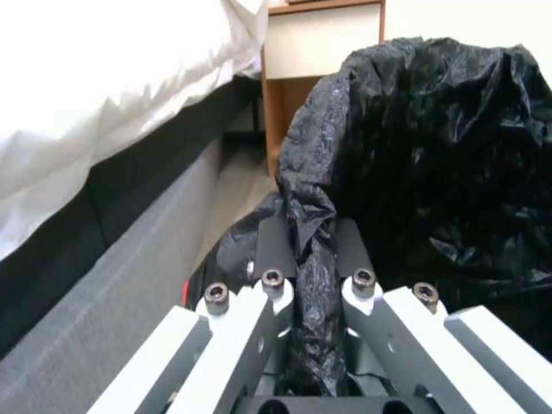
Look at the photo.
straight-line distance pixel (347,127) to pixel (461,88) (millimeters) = 82
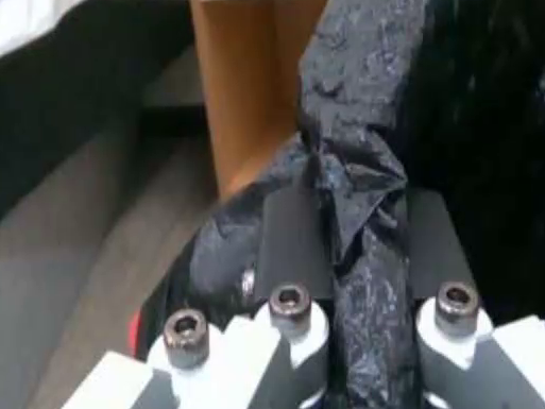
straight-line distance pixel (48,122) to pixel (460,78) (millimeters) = 488
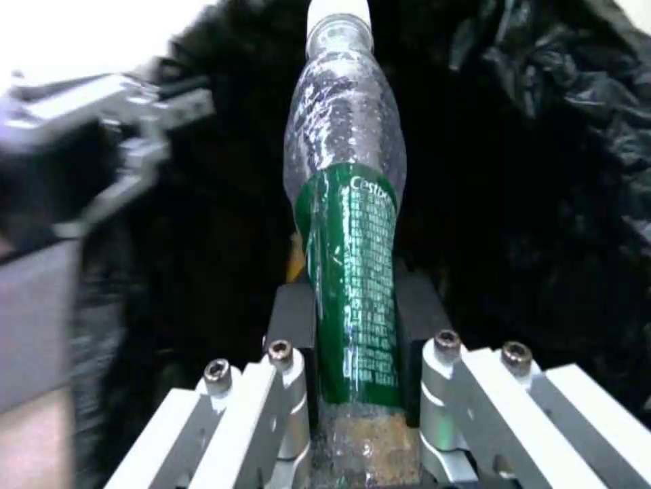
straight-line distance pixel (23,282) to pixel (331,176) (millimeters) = 585
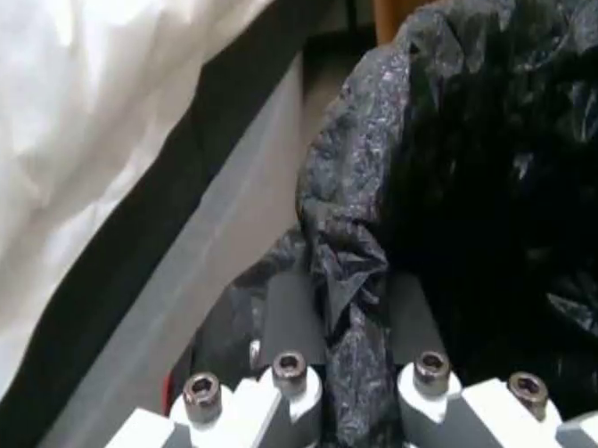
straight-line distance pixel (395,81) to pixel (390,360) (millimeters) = 67
